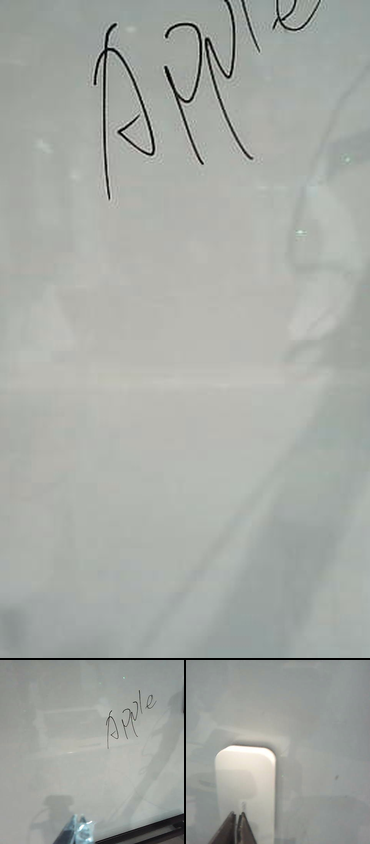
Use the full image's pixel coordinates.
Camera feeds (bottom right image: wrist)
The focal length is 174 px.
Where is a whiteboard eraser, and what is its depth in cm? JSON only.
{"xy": [246, 786], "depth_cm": 18.0}
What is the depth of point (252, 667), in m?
0.157
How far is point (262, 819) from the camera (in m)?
0.192
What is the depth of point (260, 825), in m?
0.194
